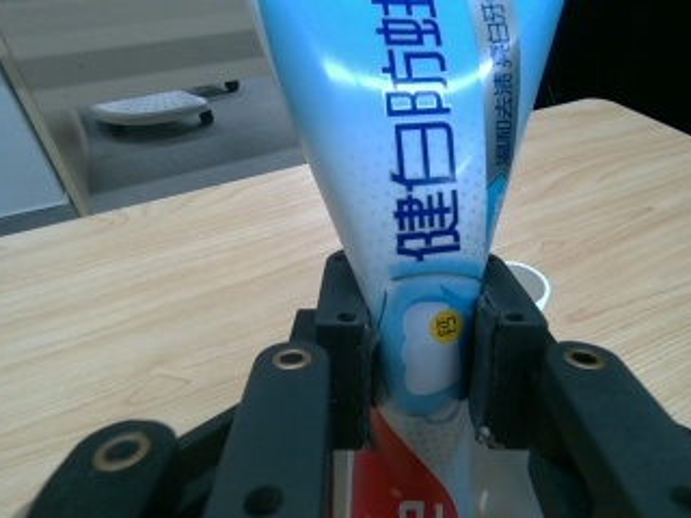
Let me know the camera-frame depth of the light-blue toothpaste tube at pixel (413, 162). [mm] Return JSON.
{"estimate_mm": 79}
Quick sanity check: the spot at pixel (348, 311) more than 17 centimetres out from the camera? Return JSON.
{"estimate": false}
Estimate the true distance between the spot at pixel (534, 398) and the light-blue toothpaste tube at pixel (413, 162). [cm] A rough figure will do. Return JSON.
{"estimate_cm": 4}
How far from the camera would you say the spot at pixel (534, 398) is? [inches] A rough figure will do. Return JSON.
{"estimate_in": 3}
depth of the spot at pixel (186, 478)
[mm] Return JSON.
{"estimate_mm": 64}
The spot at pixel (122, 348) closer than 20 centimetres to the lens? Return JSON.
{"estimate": false}
